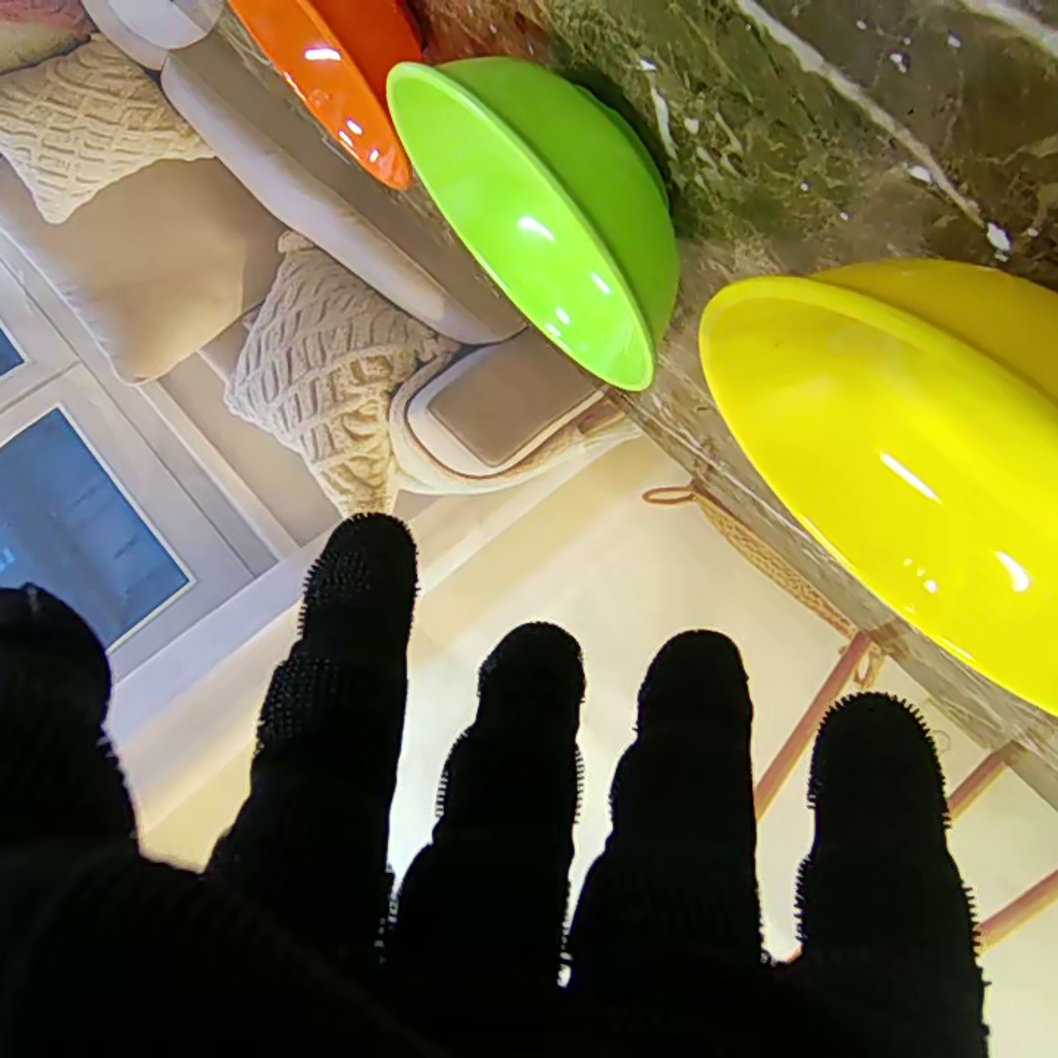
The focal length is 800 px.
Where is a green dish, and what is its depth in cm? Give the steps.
Pixel: (531, 163)
Opposite edges: (449, 63), (664, 332)
Size in the image = √((664 - 449)² + (332 - 63)²) = 344 px
Actual size ≈ 11.4 cm
Depth = focal length · actual size / size in the image = 800 · 11.4 / 344 = 26.5 cm
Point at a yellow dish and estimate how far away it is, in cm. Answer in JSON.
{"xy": [974, 438], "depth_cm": 21.6}
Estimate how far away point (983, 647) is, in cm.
23.1
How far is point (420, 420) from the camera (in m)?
0.621
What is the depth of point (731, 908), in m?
0.090
